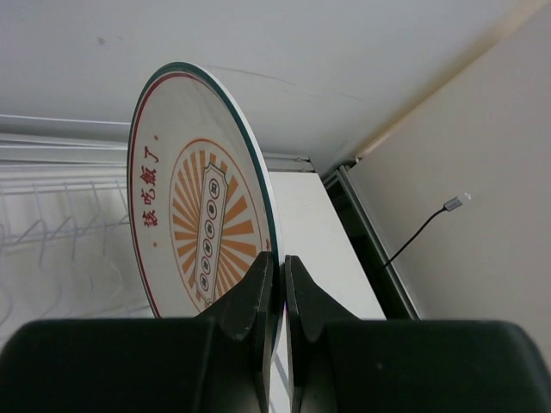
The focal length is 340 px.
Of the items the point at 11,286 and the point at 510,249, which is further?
the point at 510,249

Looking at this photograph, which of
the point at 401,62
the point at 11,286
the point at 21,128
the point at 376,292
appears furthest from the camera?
the point at 376,292

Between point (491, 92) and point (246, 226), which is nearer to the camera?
point (246, 226)

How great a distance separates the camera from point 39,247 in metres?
0.373

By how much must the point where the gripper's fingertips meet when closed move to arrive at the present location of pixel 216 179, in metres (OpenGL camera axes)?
(-0.033, 0.039, -0.039)

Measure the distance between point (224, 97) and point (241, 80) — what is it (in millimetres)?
417

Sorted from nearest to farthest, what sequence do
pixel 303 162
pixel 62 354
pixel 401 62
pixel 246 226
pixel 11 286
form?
pixel 62 354
pixel 246 226
pixel 11 286
pixel 401 62
pixel 303 162

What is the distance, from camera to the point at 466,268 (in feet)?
2.428

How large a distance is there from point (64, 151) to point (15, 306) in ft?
0.685

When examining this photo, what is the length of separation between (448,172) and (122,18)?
68.5 cm

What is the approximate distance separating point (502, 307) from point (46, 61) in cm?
86.8

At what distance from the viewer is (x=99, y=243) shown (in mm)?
412

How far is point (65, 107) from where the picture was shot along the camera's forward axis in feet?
1.443

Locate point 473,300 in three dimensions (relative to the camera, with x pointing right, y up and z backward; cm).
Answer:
(41.7, -19.7, -73.2)

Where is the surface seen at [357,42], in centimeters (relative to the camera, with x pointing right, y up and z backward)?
(12.5, 27.7, -55.5)

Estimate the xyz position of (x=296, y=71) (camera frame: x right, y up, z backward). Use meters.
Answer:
(0.025, 0.231, -0.562)

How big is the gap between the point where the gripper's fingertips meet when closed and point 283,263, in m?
0.024

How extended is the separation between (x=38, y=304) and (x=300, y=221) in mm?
423

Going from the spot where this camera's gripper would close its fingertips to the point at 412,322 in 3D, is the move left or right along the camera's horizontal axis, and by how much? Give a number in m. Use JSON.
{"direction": "right", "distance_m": 0.016}

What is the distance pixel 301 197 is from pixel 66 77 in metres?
0.432

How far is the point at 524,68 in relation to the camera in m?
0.640

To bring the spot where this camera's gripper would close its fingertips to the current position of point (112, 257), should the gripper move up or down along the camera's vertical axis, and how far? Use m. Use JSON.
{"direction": "down", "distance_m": 0.036}

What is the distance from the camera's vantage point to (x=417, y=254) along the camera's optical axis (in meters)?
0.820

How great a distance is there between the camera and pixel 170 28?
0.406 meters

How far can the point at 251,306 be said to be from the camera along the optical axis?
0.085m

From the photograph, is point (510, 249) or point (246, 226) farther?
point (510, 249)

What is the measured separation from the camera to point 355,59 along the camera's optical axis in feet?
1.936
